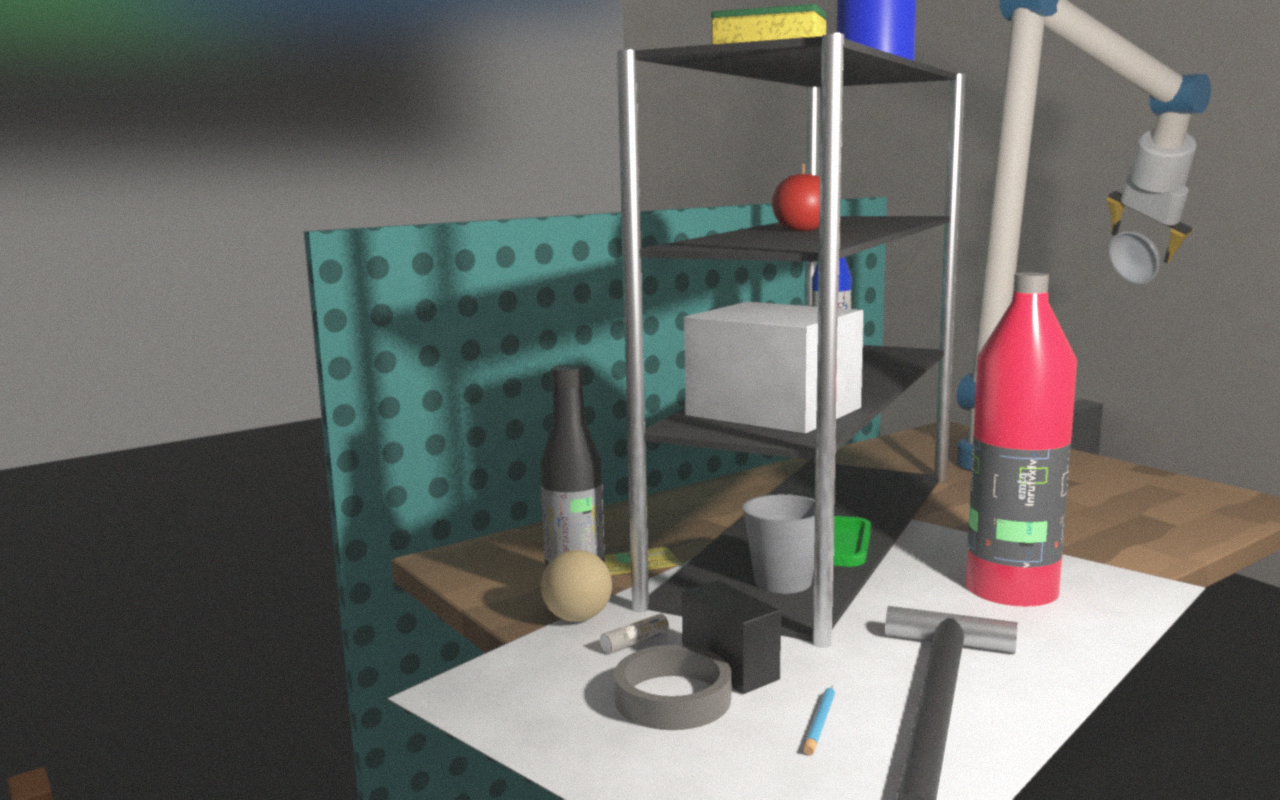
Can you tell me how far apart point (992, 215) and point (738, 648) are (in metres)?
0.786

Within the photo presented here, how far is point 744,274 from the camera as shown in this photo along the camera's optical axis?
5.145 ft

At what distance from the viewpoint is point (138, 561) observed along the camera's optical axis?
3.427 meters

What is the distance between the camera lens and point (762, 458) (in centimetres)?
165.7

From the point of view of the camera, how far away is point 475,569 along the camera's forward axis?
3.645ft

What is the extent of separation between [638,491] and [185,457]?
4.215 meters

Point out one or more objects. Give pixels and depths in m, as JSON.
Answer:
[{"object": "box", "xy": [734, 632], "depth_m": 0.834}, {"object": "bowl", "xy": [1134, 257], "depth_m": 1.595}]

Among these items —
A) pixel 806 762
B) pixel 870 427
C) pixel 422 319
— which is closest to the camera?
pixel 806 762

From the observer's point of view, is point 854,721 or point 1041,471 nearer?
point 854,721

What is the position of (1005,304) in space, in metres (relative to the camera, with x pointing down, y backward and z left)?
(-0.126, -1.365, -0.481)

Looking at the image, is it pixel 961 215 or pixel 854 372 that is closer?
pixel 854 372

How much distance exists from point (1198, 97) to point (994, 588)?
0.796 meters

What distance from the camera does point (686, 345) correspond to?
1.006 meters

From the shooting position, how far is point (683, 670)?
0.868m

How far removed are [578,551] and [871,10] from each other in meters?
0.623

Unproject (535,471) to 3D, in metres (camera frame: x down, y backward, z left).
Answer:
(0.097, -1.409, 0.142)

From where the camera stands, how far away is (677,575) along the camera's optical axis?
1.063m

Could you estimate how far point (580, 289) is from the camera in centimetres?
140.1
